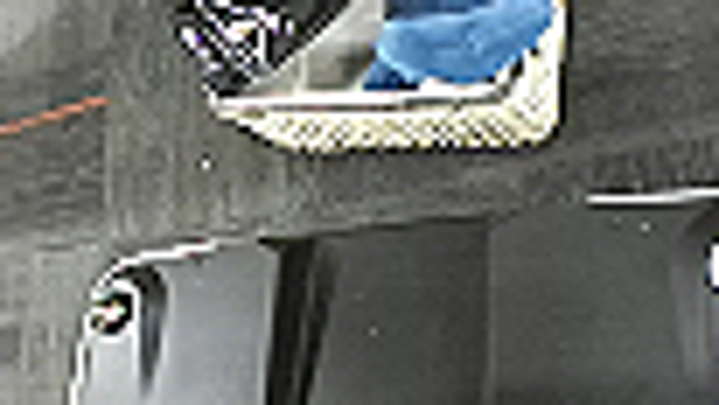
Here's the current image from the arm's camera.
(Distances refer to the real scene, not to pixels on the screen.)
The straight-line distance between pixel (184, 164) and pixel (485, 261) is 630 millimeters.
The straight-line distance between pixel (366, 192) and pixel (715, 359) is 525 millimeters.
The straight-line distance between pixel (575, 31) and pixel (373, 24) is 272 millimeters.
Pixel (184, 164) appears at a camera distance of 982 millimeters.
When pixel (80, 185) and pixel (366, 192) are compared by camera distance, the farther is pixel (80, 185).
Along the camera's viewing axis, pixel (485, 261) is 487 millimeters out.
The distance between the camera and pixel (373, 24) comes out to 841 millimeters.
